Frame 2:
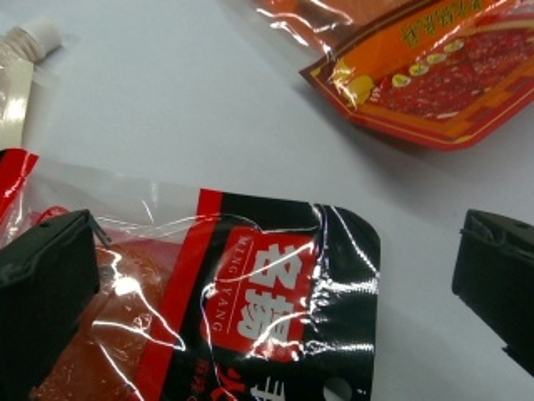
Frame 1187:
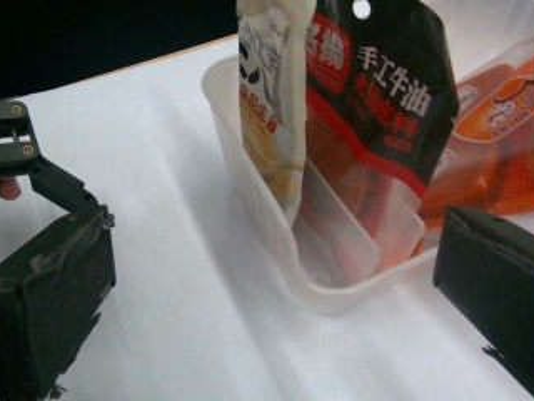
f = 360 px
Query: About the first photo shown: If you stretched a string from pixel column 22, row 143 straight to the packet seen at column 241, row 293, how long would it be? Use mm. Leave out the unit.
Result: 136
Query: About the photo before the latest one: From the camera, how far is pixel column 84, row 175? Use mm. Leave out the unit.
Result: 155
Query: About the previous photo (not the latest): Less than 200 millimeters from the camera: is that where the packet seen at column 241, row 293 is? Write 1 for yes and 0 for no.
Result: 1
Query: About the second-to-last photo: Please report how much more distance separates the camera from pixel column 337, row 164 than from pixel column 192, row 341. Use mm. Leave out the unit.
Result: 51
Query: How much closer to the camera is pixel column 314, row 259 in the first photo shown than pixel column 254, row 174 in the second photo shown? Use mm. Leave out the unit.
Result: 38
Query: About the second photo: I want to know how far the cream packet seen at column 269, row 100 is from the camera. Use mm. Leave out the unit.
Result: 177
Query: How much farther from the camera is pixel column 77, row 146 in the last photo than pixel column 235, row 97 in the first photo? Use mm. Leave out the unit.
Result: 124
